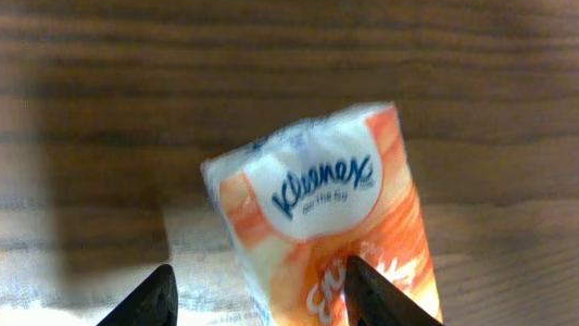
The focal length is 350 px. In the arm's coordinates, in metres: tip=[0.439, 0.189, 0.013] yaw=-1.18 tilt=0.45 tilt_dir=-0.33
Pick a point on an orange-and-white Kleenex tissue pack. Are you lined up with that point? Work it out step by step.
Orange-and-white Kleenex tissue pack: pixel (312, 188)
Where the gripper would land: (251, 294)
Error right in the image: about 0.012 m
Error up in the image: about 0.030 m
Image right, in the arm's axes = (cos(yaw), sin(yaw)) = (cos(-1.18), sin(-1.18)) = (0.381, -0.925)
Image up, in the arm's axes = (-sin(yaw), cos(yaw)) = (0.925, 0.381)
Move = error right * image right + error up * image up = 0.012 * (0.381, -0.925) + 0.030 * (0.925, 0.381) = (0.032, 0.000) m
New position = tip + move = (0.439, 0.189) + (0.032, 0.000) = (0.471, 0.189) m
Distance to move = sqrt(0.032^2 + 0.000^2) = 0.032 m
Lined up (within 0.02 m)? 0.032 >= 0.02, so no
